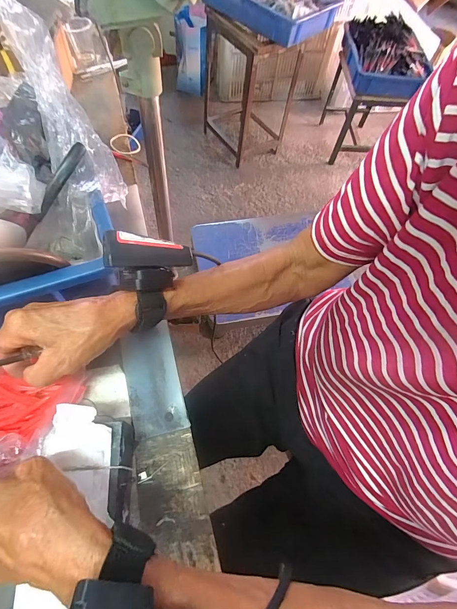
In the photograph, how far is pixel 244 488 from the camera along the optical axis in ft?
2.659

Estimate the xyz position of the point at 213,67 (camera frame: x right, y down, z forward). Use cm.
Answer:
(-8.4, -129.0, 178.6)

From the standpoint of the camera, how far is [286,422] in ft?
1.316

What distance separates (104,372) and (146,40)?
0.483 meters

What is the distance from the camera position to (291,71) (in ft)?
5.299

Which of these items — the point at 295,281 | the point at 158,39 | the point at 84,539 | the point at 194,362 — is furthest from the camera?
the point at 194,362

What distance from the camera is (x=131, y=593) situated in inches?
5.20

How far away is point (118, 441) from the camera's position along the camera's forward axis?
0.800ft

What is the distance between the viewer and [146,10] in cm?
38.3

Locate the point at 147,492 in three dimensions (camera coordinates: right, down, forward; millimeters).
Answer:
(-70, 165, 264)

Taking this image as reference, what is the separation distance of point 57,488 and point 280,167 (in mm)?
1525

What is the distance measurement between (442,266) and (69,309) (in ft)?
0.872

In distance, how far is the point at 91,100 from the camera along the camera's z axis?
553mm

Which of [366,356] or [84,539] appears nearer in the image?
[84,539]

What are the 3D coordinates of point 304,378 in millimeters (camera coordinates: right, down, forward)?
(96, 96, 396)

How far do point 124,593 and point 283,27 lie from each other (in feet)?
4.433

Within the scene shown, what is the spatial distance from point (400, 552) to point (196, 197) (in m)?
1.293

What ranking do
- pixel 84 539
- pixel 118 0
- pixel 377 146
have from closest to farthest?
pixel 84 539 → pixel 377 146 → pixel 118 0

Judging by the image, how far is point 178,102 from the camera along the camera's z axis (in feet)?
5.447

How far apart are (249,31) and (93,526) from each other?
146.6cm

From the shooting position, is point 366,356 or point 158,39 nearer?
point 366,356

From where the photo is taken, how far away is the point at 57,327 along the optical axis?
0.768 feet

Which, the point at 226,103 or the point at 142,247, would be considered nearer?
the point at 142,247
